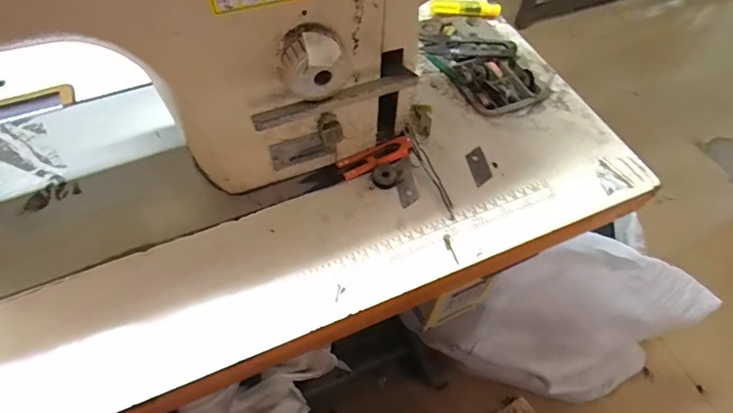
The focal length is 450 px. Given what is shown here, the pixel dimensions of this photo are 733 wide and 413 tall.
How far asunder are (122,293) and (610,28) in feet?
6.371

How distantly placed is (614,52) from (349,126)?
168.0 centimetres

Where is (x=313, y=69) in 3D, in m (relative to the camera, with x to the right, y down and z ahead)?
(-0.032, -0.082, 0.272)

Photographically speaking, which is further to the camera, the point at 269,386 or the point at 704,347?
the point at 704,347

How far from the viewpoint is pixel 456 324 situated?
68.2 centimetres

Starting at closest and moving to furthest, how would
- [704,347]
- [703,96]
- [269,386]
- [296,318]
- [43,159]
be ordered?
[296,318], [43,159], [269,386], [704,347], [703,96]

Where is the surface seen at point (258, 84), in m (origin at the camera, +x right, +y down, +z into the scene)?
(-0.071, -0.080, 0.297)

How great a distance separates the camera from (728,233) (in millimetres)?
1215

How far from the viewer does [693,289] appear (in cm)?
70.3

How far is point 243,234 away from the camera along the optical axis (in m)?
0.355

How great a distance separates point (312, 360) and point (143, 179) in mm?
252

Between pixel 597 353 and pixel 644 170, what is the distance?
1.414 feet

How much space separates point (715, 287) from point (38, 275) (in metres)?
1.384

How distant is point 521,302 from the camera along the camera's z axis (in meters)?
0.667

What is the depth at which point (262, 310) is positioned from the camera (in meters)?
0.332

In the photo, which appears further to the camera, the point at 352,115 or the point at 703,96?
the point at 703,96

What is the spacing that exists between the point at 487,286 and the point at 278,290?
28.3 cm

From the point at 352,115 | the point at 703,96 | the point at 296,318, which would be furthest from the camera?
the point at 703,96

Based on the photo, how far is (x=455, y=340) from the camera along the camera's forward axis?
70.2cm

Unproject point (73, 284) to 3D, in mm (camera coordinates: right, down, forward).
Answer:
(-214, 57, 331)

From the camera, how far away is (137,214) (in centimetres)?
36.9

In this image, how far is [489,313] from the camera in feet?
2.206

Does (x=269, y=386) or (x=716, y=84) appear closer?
(x=269, y=386)
